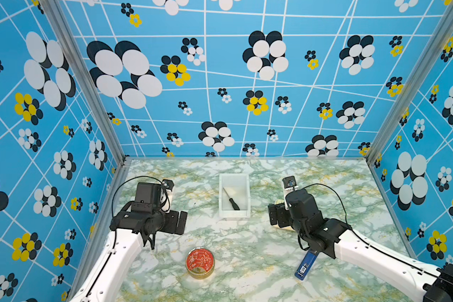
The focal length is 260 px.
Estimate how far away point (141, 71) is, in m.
0.95
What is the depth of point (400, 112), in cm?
102.4
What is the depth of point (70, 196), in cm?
90.0
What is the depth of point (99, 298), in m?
0.43
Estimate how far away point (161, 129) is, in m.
1.15
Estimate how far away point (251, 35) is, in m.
0.86
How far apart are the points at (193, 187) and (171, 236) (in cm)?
23.9
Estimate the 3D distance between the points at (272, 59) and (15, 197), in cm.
87.6
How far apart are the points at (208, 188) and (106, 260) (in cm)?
65.8
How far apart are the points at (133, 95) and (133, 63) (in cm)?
12.8
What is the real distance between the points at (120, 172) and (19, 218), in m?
0.56
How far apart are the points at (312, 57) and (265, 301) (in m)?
0.84
